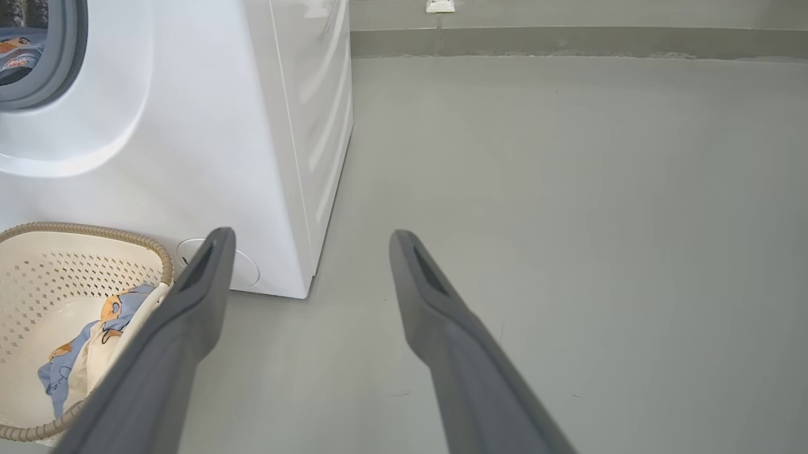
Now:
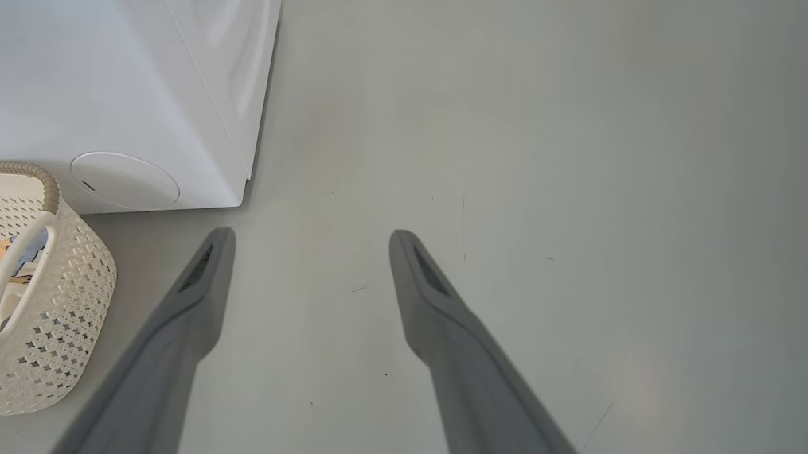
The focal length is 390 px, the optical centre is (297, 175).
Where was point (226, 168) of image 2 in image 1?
[302, 262]
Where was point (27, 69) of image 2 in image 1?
[181, 175]
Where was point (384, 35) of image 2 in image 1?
[440, 165]
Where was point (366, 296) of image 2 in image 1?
[409, 404]
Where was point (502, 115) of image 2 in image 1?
[542, 257]
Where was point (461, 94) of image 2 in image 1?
[506, 231]
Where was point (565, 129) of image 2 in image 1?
[598, 280]
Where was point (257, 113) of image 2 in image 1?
[327, 219]
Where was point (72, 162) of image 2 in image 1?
[181, 241]
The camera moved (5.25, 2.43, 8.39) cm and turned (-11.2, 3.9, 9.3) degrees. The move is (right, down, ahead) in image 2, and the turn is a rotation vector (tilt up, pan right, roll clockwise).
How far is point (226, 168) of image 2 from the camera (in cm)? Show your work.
Same point in image 1: (302, 262)
Lens distortion: small
With the camera's turn undone = (302, 262) rotated by (11.2, -3.9, -9.3) degrees = (283, 185)
Shift in x = 283 − 226 = 57 px
Pixels from centre = 283 − 297 = -14 px
Depth = (focal length × move right − pixels from centre × move ahead) / shift = (390 × 5.25 − (-14) × 8.39) / 57 = (2047.5 − (-117.46)) / 57 = 2164.96 / 57 = 38.0 cm
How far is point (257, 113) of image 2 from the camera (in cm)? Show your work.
Same point in image 1: (327, 219)
Lens distortion: small
With the camera's turn undone = (327, 219) rotated by (11.2, -3.9, -9.3) degrees = (301, 140)
Shift in x = 301 − 257 = 44 px
Pixels from centre = 301 − 297 = 4 px
Depth = (focal length × move right − pixels from centre × move ahead) / shift = (390 × 5.25 − 4 × 8.39) / 44 = (2047.5 − 33.56) / 44 = 2013.94 / 44 = 45.8 cm
